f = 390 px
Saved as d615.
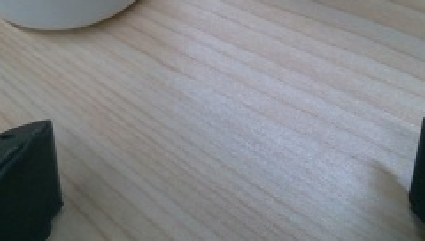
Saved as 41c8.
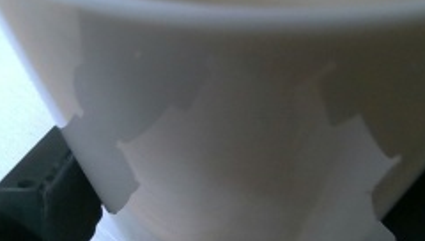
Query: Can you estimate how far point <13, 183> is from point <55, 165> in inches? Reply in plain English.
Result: Roughly 0.3 in in a straight line.
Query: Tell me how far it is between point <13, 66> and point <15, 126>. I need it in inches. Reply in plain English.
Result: My estimate is 1.4 in.
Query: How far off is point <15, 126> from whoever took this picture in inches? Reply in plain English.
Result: Depth: 5.9 in.
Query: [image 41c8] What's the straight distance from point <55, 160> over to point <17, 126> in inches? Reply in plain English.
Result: About 3.6 in apart.
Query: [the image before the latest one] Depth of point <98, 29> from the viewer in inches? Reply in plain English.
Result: Somewhere near 4.8 in.
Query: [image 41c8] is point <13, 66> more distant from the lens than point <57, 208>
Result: Yes.
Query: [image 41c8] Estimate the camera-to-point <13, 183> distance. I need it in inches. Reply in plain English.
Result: About 2.6 in from the camera.
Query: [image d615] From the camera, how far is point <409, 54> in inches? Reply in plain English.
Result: The depth is 4.8 in.
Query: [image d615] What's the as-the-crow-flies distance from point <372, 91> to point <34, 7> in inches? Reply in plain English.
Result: It's about 4.0 in.
